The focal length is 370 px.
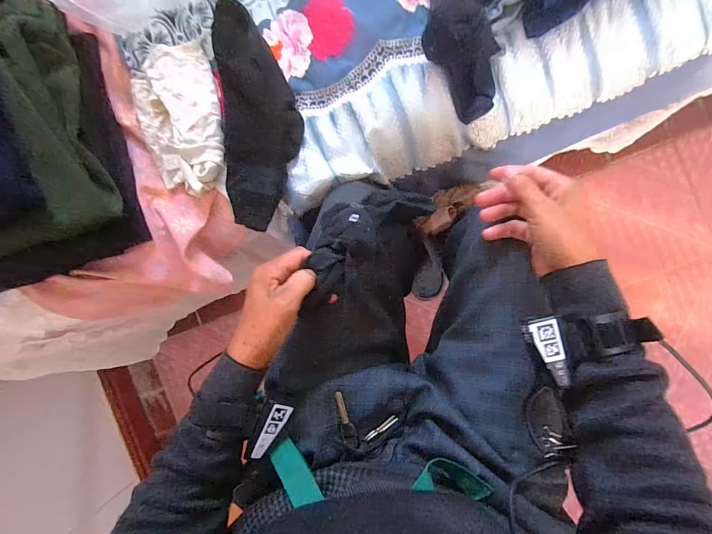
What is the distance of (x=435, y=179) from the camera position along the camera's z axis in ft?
1.931

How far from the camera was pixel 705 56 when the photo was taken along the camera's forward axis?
48.9cm

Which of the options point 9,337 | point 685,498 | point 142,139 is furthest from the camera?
point 9,337

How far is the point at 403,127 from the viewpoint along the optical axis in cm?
49.3

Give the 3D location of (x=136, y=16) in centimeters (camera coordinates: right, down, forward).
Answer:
(-28.7, -32.8, 51.0)

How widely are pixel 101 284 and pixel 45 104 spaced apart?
0.233 metres

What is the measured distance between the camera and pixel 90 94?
1.611 ft

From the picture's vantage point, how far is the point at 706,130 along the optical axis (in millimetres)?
864

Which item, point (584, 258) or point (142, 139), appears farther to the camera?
point (142, 139)

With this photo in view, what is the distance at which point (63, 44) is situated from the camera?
1.523ft

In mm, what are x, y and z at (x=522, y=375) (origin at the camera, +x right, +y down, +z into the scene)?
(191, 125, 410)

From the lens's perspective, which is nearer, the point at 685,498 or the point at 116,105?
the point at 685,498

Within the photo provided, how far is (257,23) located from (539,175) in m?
0.416

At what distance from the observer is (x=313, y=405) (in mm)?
426

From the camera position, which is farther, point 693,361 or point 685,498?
point 693,361

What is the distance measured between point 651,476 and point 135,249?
637 millimetres

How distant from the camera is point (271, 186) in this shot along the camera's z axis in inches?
19.81

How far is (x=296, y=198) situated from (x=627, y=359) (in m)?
0.422

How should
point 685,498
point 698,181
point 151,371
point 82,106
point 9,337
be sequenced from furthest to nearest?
point 151,371
point 698,181
point 9,337
point 82,106
point 685,498

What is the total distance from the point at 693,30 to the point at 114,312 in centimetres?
95.7

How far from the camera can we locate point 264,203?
1.644ft

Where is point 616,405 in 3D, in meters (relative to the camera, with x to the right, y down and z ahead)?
(0.227, 0.121, 0.309)

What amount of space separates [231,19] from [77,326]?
53.6 cm
